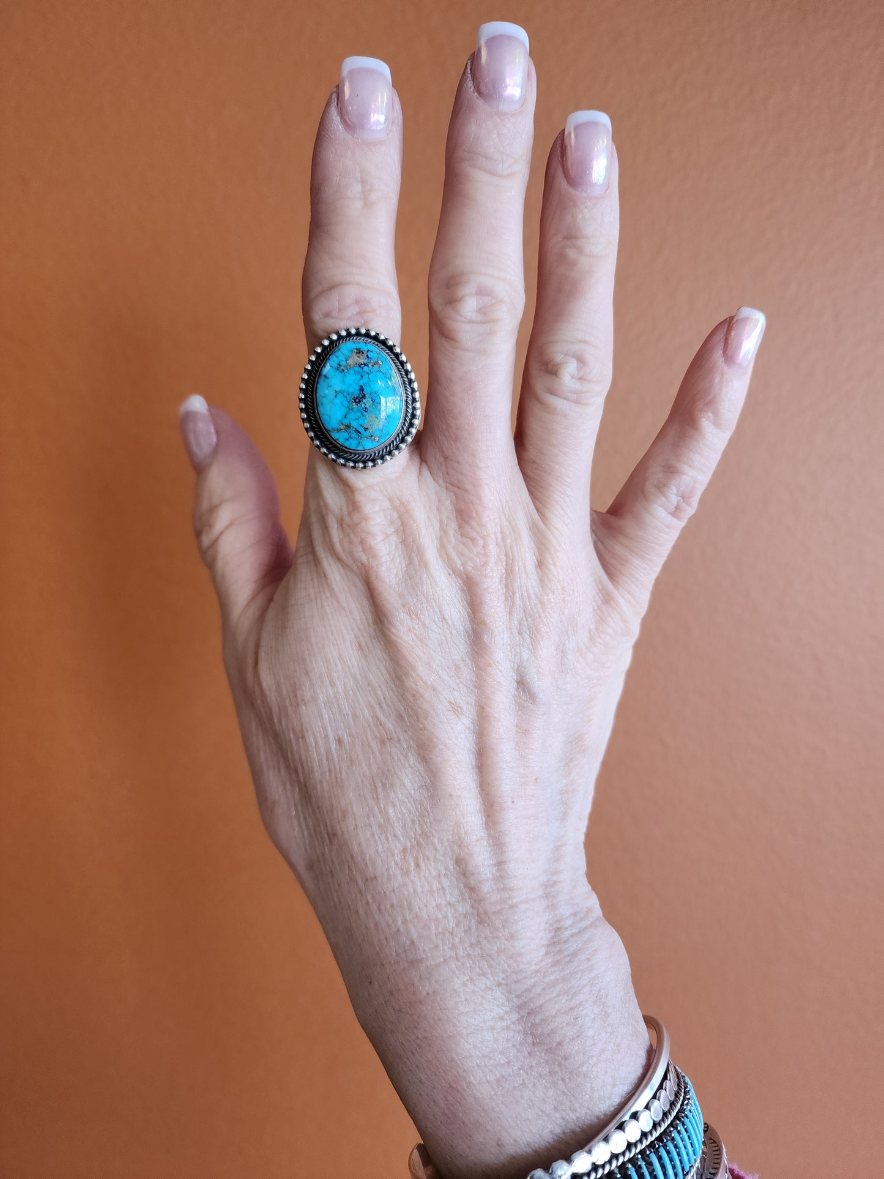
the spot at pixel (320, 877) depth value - 24 centimetres
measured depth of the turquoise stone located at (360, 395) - 22 centimetres
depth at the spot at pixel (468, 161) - 23 centimetres
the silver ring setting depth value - 22 centimetres
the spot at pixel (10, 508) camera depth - 31 centimetres
